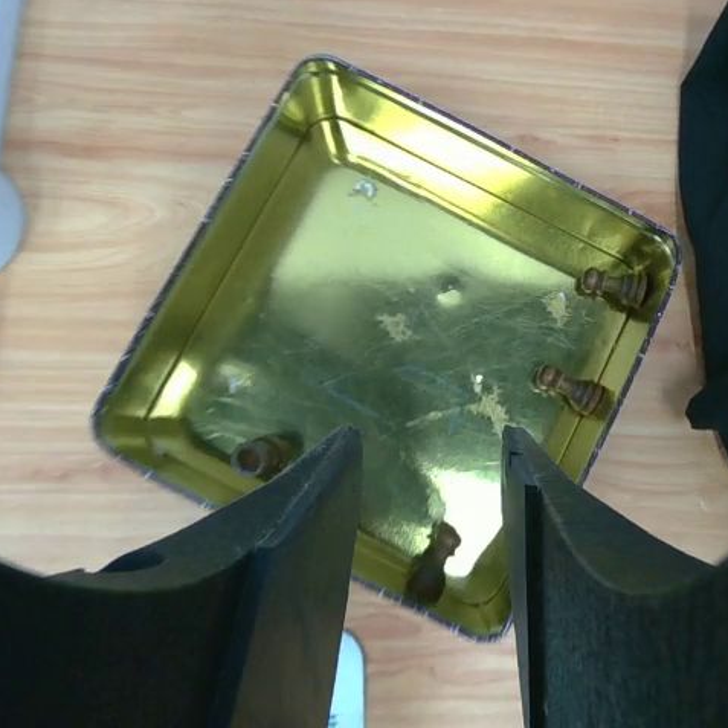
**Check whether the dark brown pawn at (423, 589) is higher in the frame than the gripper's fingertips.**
no

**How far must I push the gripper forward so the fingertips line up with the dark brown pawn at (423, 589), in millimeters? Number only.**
15

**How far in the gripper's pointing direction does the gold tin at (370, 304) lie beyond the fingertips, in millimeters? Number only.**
127

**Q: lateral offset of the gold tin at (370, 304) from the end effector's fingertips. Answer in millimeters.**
left 33

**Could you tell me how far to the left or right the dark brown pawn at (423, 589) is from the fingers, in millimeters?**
left 7

